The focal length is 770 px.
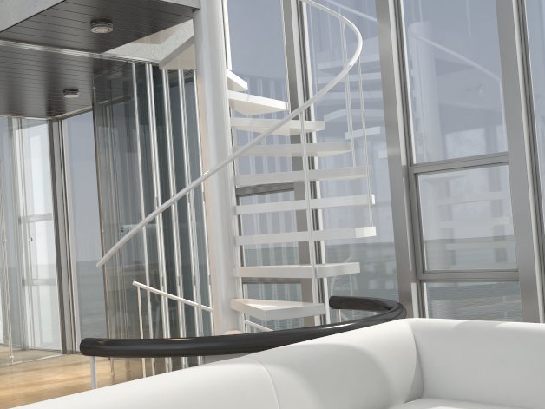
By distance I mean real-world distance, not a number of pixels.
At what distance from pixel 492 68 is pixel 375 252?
1.59 m

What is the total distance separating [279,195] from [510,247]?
2070 mm

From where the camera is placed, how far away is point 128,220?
20.7 feet

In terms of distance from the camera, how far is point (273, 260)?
6572 mm

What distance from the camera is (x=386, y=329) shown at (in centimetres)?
374

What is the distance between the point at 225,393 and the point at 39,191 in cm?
624

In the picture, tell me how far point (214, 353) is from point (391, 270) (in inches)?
87.6

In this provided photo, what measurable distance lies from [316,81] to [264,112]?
56cm

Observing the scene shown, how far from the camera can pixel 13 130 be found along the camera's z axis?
27.3 ft

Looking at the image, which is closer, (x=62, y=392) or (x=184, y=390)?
(x=184, y=390)

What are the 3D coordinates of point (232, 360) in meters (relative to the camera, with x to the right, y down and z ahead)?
(-0.16, 0.62, 3.04)

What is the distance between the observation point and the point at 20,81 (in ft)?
21.9

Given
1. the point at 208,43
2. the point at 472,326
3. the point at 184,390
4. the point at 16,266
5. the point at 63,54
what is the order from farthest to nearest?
the point at 16,266, the point at 63,54, the point at 208,43, the point at 472,326, the point at 184,390

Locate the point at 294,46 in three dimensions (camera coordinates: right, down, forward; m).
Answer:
(0.18, -1.27, 6.22)

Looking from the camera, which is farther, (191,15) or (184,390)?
(191,15)

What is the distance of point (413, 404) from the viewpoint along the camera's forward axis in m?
3.53

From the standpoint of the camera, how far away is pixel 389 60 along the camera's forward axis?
5.61 m

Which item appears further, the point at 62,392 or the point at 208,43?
the point at 62,392

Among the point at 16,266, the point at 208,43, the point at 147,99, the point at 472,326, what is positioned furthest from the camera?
the point at 16,266

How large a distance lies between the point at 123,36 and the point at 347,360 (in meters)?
3.19

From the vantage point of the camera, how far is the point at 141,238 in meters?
6.17

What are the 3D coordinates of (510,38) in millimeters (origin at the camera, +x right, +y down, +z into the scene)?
(1518, -1058, 4996)

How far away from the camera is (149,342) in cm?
396
